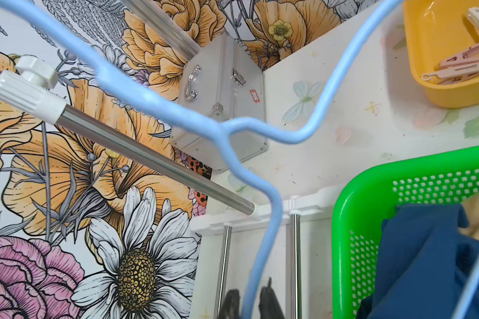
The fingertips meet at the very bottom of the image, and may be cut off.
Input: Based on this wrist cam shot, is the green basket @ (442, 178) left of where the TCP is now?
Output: No.
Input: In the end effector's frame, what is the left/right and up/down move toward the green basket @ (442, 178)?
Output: Right: 20.3 cm, down: 4.6 cm.
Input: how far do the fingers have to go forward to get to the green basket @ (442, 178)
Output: About 16.9 cm.
